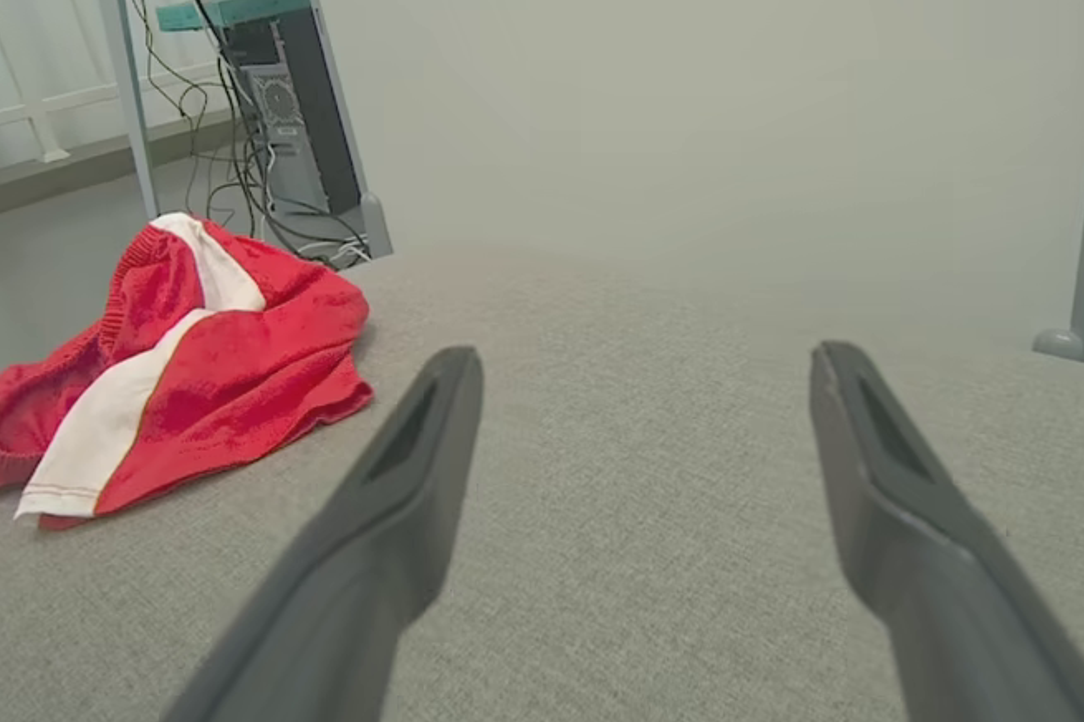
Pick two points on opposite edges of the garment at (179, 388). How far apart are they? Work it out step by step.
Physical size ≈ 18.4 cm
Edge pixels: (43, 519), (309, 264)
Size in pixels = √((309 − 43)² + (519 − 264)²) = 368 px
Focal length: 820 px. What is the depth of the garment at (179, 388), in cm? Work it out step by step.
Distance from the camera = focal length × physical size / size in pixels = 820 × 18.4 / 368 = 41.0 cm
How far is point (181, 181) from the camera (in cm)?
236.2
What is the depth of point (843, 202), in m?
0.720
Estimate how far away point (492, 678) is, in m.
0.241
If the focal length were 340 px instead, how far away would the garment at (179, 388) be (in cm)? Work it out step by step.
Distance from the camera = focal length × physical size / size in pixels = 340 × 18.4 / 368 = 17.0 cm
